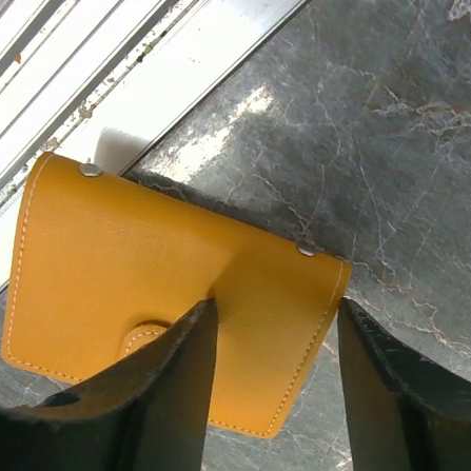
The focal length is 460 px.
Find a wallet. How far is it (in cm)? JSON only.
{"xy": [125, 253], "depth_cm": 14.0}
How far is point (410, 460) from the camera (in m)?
0.069
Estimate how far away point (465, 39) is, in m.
0.127
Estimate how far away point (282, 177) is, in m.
0.146
